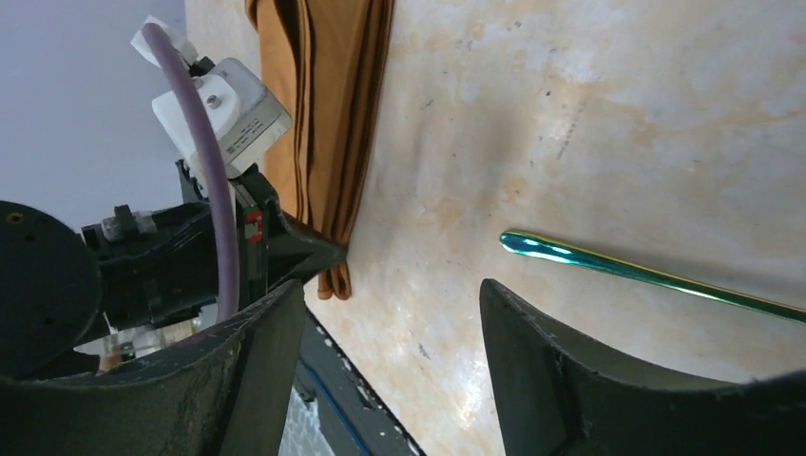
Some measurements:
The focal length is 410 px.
Prompt: Suppose the iridescent green handle near <527, 244> moved straight down the image without any sideways drift. Would it end up in the left half of the frame?
Response: no

Prompt: Poking the iridescent green handle near <527, 244> so it moves toward the image's vertical centre line: right or left side?
Response: right

